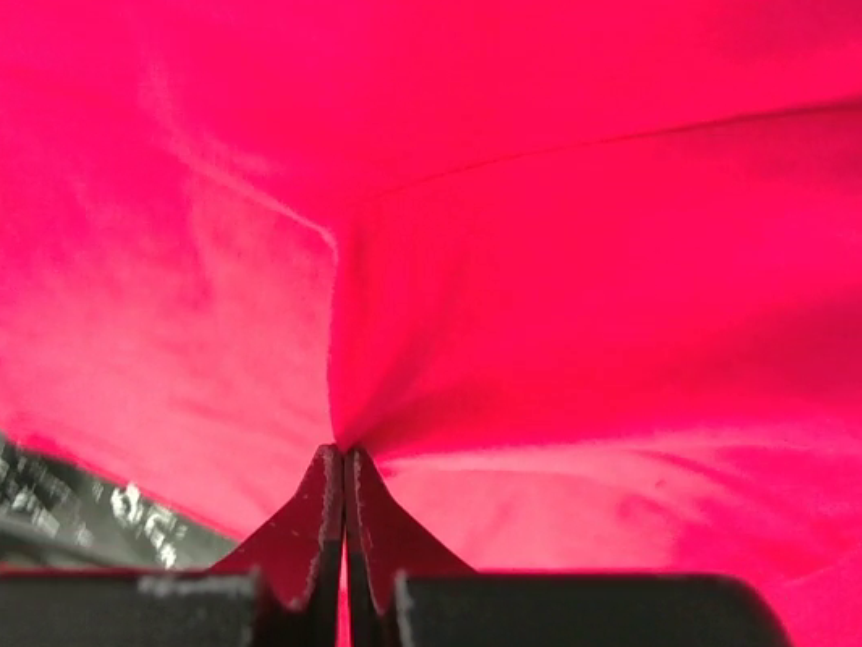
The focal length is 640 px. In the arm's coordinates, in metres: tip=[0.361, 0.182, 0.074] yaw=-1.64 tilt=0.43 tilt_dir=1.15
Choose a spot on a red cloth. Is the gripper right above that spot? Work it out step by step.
Red cloth: pixel (555, 212)
Where the gripper would land: (419, 322)
Gap right in the picture ≈ 0.030 m
Gap up in the picture ≈ 0.039 m
Picture right, in the arm's axes = (cos(yaw), sin(yaw)) = (cos(-1.64), sin(-1.64)) = (-0.069, -0.998)
Picture up, in the arm's axes = (-sin(yaw), cos(yaw)) = (0.998, -0.069)
Move = gap right · picture right + gap up · picture up = 0.030 · (-0.069, -0.998) + 0.039 · (0.998, -0.069) = (0.037, -0.033) m
Target = tip + move = (0.361, 0.182) + (0.037, -0.033) = (0.398, 0.149) m
Distance to move = √(0.037² + (-0.033)²) = 0.050 m
Lined up (within 0.02 m)? 0.050 ≥ 0.02, so no
